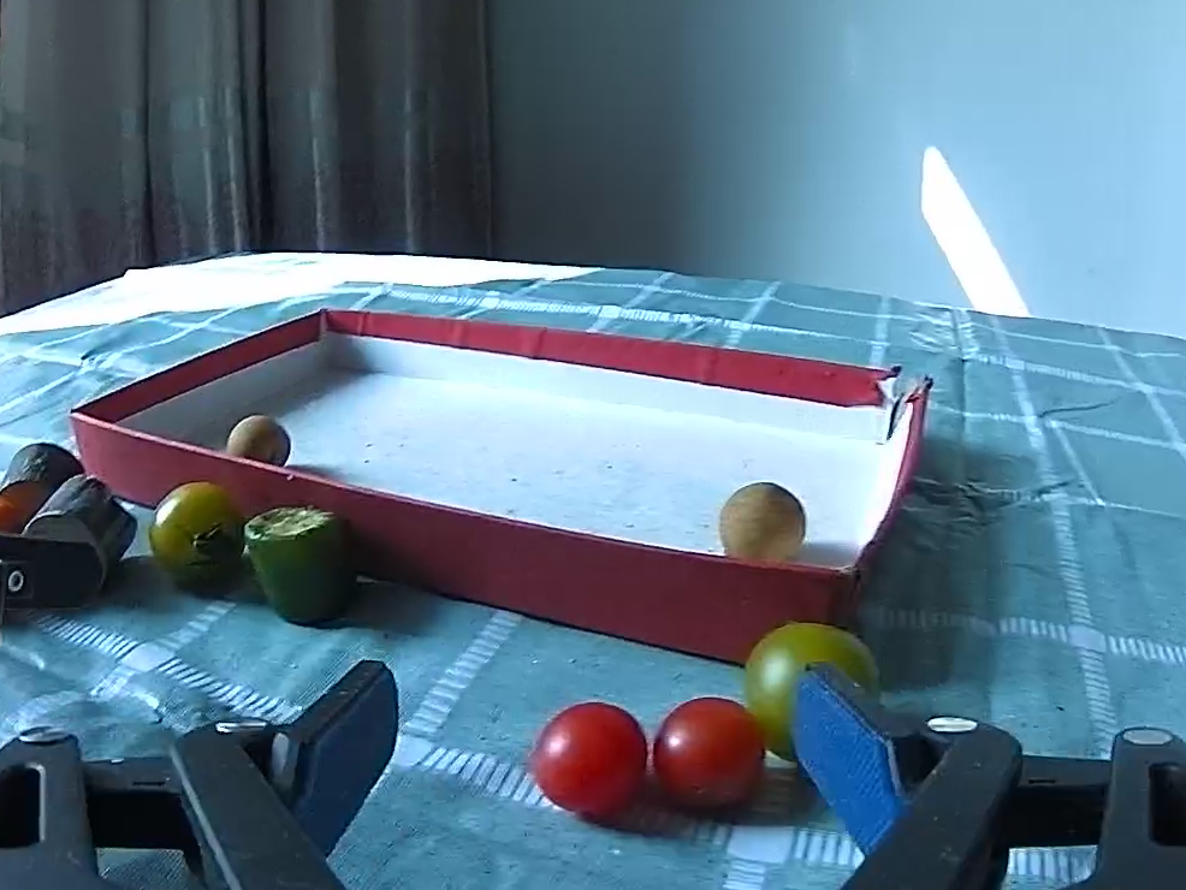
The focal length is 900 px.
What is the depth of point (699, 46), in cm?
121.3
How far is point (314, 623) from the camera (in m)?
0.266
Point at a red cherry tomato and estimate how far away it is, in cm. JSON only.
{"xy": [588, 761], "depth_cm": 18.9}
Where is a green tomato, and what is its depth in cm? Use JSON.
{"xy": [200, 527], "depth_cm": 27.4}
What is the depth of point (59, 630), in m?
0.251
